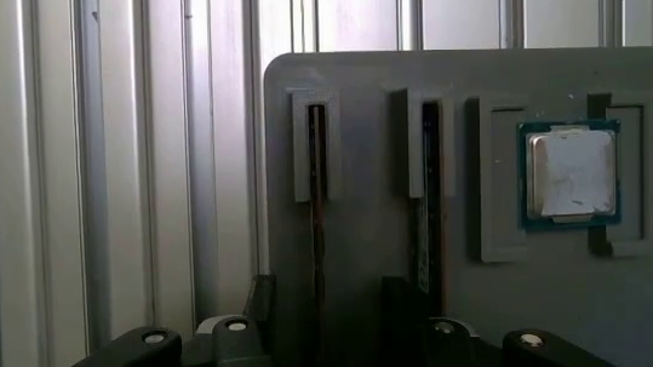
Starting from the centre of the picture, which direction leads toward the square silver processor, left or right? right
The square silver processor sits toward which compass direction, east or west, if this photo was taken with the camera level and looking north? east
